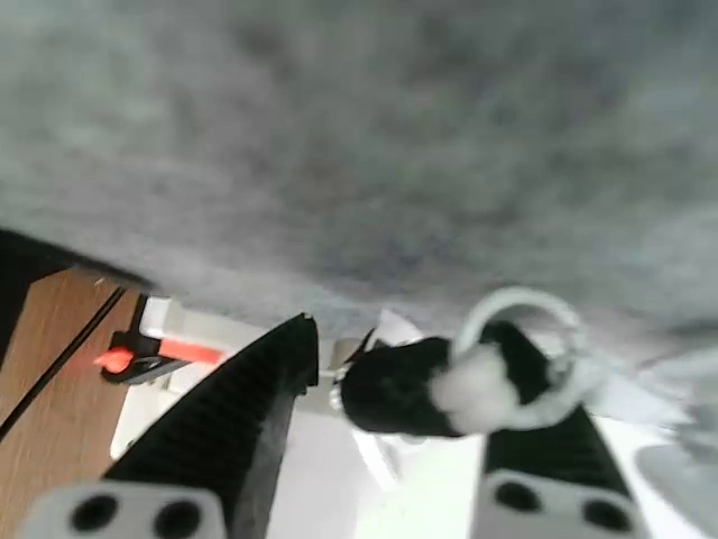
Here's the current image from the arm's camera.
How far back from the lens is the spot at (195, 338)?
A. 12 cm
B. 7 cm
C. 19 cm
D. 31 cm
Answer: C. 19 cm
How far is the spot at (386, 410) to the spot at (195, 338)?
A. 19 cm
B. 7 cm
C. 11 cm
Answer: C. 11 cm
Which has more distance from the camera: the spot at (386, 410) or the spot at (210, 149)?
A. the spot at (386, 410)
B. the spot at (210, 149)
Answer: A. the spot at (386, 410)
What depth does the camera see the spot at (572, 237) at?
A. 2 cm
B. 6 cm
C. 1 cm
D. 4 cm
Answer: B. 6 cm
